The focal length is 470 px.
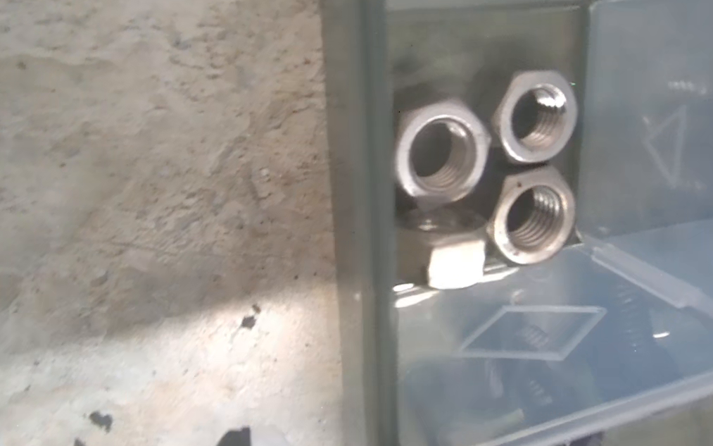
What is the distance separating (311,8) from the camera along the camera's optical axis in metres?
0.110

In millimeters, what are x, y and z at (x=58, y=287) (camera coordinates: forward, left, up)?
(114, 74, -15)

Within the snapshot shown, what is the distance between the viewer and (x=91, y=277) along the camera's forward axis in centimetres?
11.6

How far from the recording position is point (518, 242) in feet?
0.439

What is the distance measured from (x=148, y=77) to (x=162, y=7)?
15 millimetres

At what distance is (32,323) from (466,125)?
117 millimetres

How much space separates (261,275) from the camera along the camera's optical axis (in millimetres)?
127

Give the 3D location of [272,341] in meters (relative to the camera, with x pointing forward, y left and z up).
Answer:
(0.134, 0.024, -0.031)

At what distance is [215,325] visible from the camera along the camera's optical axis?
0.128 metres

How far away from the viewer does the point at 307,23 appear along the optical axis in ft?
0.363

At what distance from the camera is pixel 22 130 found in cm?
10.2

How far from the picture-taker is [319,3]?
0.108 metres

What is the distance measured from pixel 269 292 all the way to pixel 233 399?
0.104 ft

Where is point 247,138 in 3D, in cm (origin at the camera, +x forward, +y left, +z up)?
(11.5, 2.8, 2.0)

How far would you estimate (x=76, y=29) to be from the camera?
98 mm

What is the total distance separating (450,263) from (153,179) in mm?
79

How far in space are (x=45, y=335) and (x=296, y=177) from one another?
0.239ft

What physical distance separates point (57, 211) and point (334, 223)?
6.8 cm
